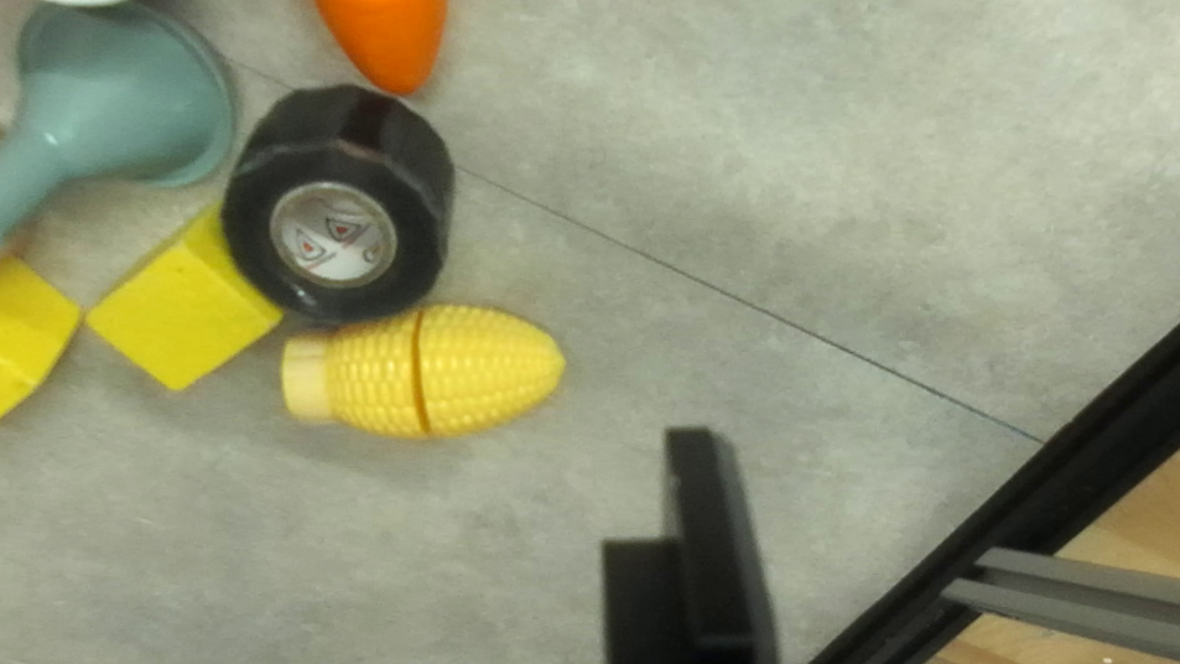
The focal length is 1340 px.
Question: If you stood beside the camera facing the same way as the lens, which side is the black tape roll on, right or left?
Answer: left

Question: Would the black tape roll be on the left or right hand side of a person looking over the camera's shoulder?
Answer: left

